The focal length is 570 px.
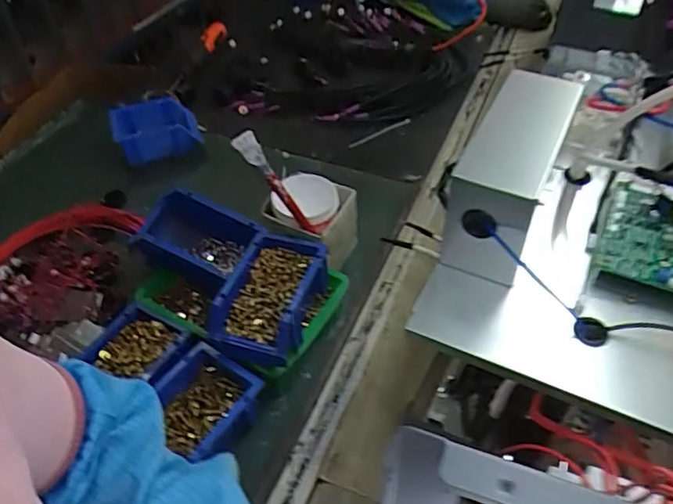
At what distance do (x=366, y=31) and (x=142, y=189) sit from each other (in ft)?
2.545

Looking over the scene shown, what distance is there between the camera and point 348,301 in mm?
851

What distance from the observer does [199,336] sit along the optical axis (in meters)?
0.720

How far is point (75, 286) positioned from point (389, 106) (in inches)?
28.23

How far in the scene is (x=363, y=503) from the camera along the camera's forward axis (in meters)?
0.667

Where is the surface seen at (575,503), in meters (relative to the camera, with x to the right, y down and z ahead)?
(0.101, 0.107, 0.240)

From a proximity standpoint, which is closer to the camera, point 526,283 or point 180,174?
point 526,283

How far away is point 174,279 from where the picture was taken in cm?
81.1

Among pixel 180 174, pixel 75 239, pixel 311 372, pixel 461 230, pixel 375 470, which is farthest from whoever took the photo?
pixel 180 174

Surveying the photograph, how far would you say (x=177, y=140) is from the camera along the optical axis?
109.0cm

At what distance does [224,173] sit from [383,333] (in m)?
0.436

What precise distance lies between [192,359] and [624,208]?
1.687 ft

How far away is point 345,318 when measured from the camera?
83.3cm

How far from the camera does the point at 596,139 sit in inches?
24.86

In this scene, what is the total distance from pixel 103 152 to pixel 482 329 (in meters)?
0.858

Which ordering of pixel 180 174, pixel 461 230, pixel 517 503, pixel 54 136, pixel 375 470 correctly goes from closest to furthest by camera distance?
pixel 517 503, pixel 461 230, pixel 375 470, pixel 180 174, pixel 54 136

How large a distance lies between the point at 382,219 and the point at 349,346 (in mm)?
230

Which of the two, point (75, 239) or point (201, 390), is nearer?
point (201, 390)

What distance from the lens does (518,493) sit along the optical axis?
0.810 ft

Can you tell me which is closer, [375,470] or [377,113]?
[375,470]

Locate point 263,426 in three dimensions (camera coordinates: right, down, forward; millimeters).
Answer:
(-92, 219, 710)

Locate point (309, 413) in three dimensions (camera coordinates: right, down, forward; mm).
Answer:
(-35, 211, 740)

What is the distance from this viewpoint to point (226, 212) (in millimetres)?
786
